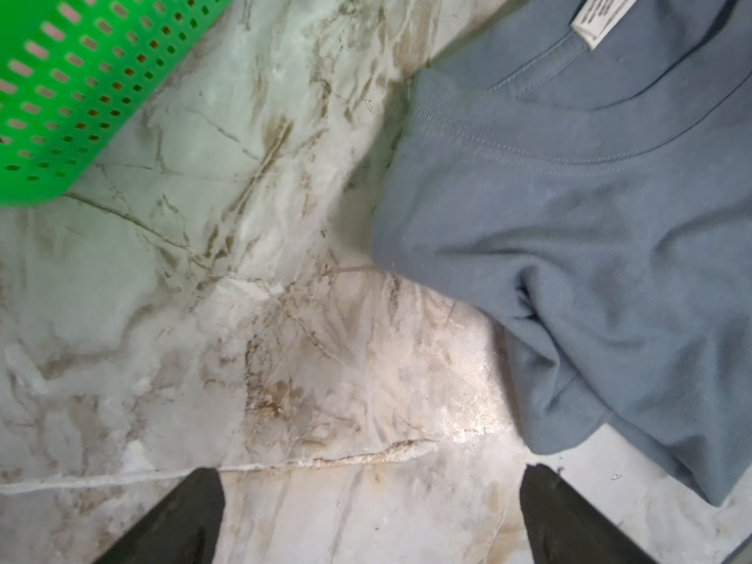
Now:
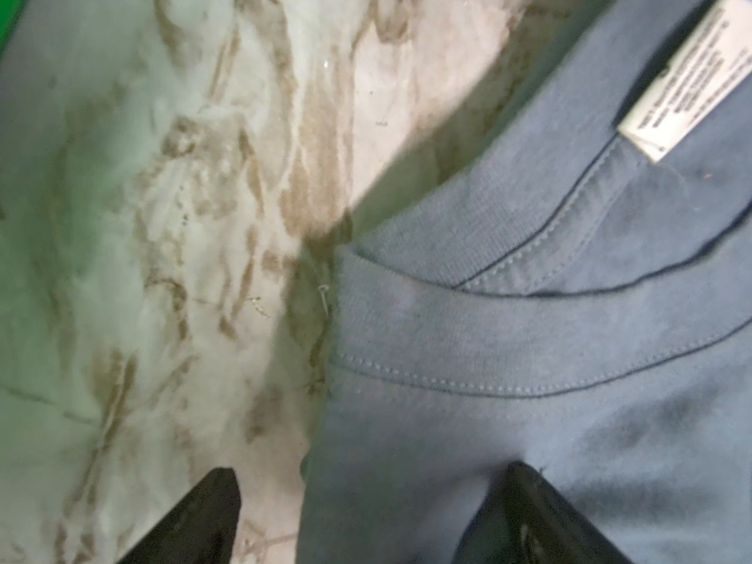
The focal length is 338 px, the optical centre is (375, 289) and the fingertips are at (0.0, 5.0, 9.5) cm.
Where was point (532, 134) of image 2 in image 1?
[525, 20]
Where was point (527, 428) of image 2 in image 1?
[514, 170]
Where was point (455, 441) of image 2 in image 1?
[471, 168]
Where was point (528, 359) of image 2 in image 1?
[515, 133]
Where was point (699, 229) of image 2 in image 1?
[616, 88]
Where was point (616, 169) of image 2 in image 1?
[569, 47]
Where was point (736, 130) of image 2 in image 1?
[637, 40]
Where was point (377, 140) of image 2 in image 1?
[451, 24]
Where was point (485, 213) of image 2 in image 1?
[498, 52]
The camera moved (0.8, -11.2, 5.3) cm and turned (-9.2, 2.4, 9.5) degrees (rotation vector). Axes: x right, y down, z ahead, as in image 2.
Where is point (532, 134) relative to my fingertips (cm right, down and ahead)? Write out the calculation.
Match in image 1: (525, 20)
Lens distortion: small, but non-square pixels can throw off triangulation
Estimated depth ~ 8.0 cm
Right of the camera ~ 3.7 cm
Down from the camera ~ -3.4 cm
Offset = (right, down, depth) - fingertips = (3.7, -3.4, 8.0) - (0.0, 5.0, 9.5) = (3.7, -8.4, -1.5) cm
Between the fingers? no
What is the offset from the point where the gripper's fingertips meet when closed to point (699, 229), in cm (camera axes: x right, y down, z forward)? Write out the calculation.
Match in image 1: (616, 88)
Lens distortion: small
Without the rotation = (616, 88) rotated by (9.2, -2.4, -9.5) degrees = (580, -28)
Disparity in y = -28 - 229 = -257 px
Pixels from centre = -28 - 289 = -317 px
Depth = (focal length * move down - pixels from centre * move ahead) / disparity = (338 * (-11.2) - (-317) * 5.3) / (-257) = (-3785.6 - (-1680.1)) / (-257) = -2105.5 / (-257) = 8.2 cm
Right of the camera = (x - centre x) * depth / focal length = (699 - 375) * 8.2 / 338 = 7.9 cm
Down from the camera = (y - centre y) * depth / focal length = (229 - 289) * 8.2 / 338 = -1.5 cm
Offset = (right, down, depth) - fingertips = (7.9, -1.5, 8.2) - (0.0, 5.0, 9.5) = (7.9, -6.5, -1.3) cm
Between the fingers? no
